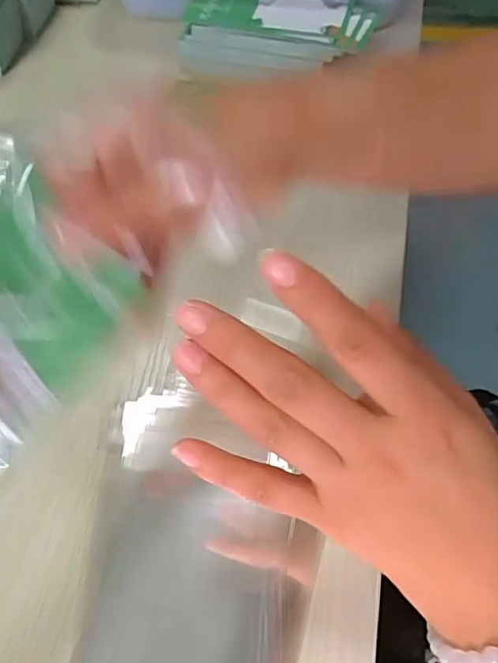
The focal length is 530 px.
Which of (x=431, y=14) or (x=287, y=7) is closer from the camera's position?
(x=287, y=7)

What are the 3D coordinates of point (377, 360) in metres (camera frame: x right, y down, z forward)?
(0.042, 0.010, 0.182)

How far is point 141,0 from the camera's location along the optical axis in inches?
20.66

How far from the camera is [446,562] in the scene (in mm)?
194

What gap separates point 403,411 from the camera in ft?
0.613

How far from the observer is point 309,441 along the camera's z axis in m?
0.191

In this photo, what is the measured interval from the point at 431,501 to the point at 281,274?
96 mm

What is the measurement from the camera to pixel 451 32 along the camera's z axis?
6.184 ft

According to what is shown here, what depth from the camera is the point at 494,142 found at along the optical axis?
27.9cm

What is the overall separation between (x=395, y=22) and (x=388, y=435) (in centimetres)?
46.0

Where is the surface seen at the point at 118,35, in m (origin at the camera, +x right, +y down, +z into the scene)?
(-0.126, -0.280, 0.506)

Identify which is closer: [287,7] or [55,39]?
[287,7]

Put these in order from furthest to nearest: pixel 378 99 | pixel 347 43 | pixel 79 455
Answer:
1. pixel 347 43
2. pixel 79 455
3. pixel 378 99

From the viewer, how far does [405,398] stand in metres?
0.186

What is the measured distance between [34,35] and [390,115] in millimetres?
441

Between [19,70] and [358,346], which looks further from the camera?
[19,70]

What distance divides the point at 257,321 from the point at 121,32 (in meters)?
0.353

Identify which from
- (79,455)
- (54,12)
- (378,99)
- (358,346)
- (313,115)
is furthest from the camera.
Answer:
(54,12)

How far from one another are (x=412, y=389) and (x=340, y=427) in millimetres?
27

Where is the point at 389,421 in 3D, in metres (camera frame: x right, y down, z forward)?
(0.048, 0.032, 0.188)

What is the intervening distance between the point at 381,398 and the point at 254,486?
2.22 inches

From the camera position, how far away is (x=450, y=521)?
19.1 centimetres

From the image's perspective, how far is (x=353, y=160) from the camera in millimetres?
248
